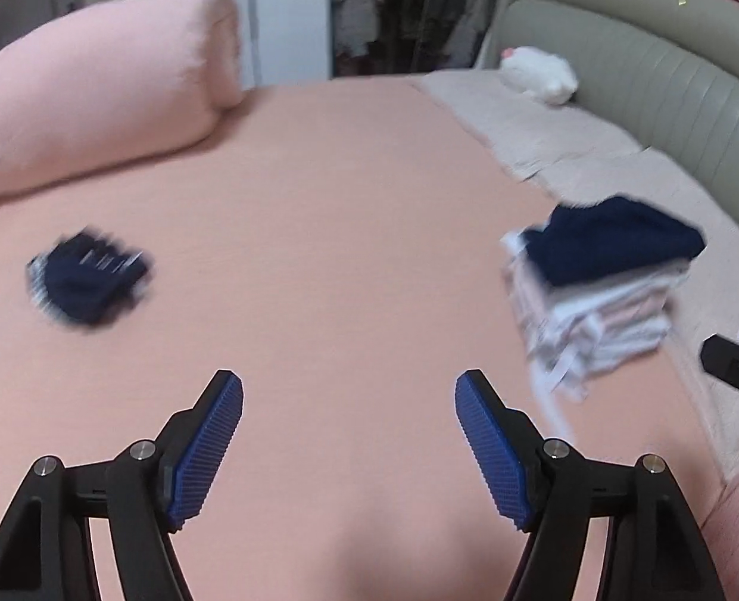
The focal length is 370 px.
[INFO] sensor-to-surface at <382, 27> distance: 155 cm
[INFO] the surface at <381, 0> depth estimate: 144 cm
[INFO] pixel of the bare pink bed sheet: <331, 254>
